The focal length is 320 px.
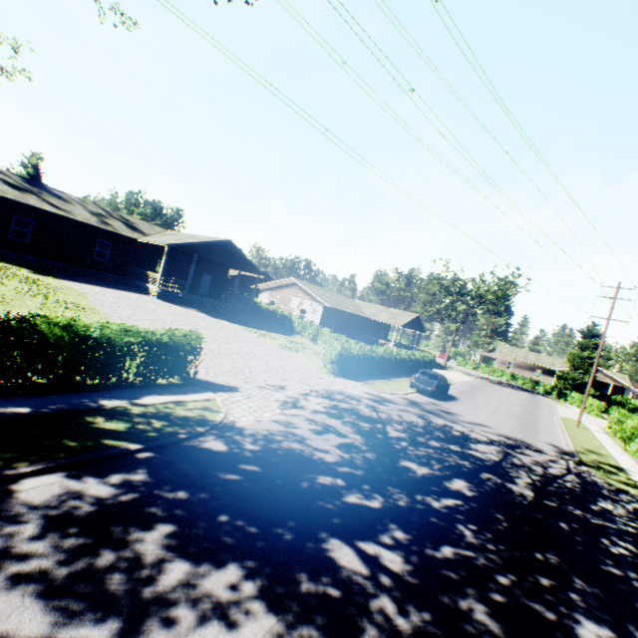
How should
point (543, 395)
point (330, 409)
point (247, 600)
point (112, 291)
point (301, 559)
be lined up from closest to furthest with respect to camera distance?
point (247, 600), point (301, 559), point (330, 409), point (112, 291), point (543, 395)

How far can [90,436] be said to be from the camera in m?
6.67

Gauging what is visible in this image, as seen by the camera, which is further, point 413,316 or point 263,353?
point 413,316

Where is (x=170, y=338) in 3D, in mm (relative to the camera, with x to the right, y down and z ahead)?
(-4978, 654, 10727)

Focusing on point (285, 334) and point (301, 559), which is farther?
point (285, 334)

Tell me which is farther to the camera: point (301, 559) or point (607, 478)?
point (607, 478)

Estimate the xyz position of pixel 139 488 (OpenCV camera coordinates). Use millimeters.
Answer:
(-3197, 3020, 5668)

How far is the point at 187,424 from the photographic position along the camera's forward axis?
8359 mm

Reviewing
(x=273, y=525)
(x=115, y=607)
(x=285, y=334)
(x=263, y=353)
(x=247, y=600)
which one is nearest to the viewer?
(x=115, y=607)

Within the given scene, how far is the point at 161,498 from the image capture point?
5.57 m

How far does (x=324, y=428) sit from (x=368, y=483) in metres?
3.17

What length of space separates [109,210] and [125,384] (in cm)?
2604

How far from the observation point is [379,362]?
24.8m

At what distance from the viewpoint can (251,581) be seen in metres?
4.43

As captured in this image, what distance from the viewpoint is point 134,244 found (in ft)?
90.8

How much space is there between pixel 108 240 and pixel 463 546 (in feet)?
99.0

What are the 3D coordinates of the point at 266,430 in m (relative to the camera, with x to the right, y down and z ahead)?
(-1.56, 3.31, 9.49)

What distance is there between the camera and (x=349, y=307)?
4094 cm

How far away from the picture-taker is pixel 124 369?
964 centimetres

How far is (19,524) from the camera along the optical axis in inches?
172

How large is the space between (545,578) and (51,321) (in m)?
12.6

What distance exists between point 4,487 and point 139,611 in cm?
314

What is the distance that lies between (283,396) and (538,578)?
916 cm
